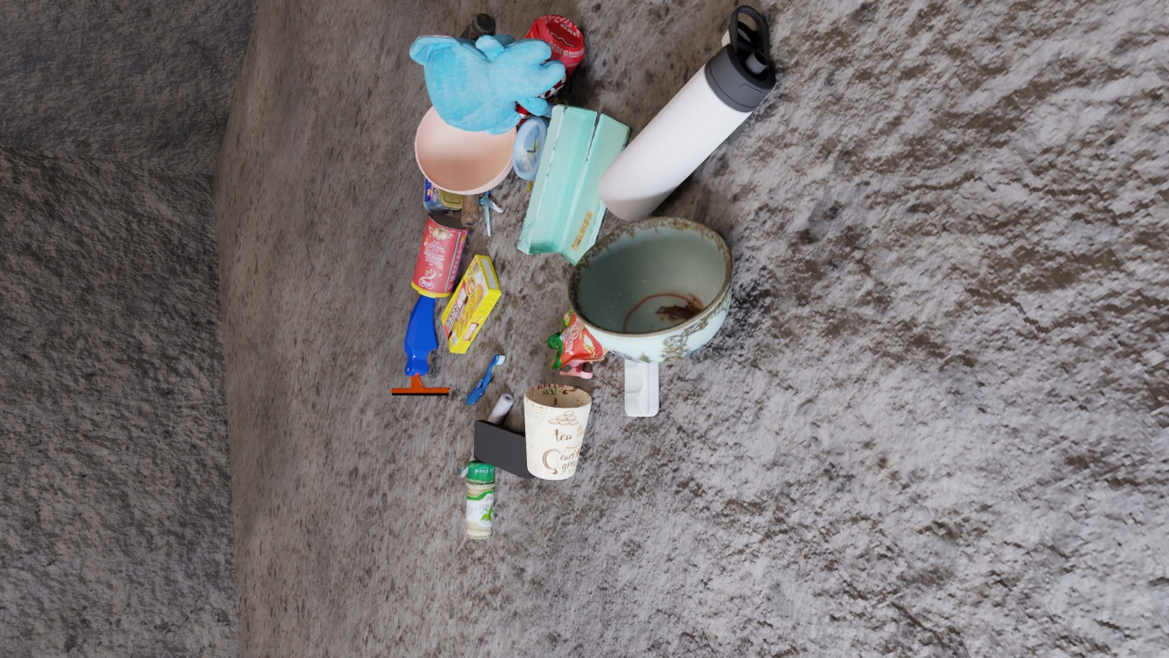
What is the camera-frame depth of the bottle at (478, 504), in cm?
121.0
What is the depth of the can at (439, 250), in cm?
134.9
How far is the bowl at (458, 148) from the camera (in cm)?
121.6
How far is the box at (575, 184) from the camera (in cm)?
101.9
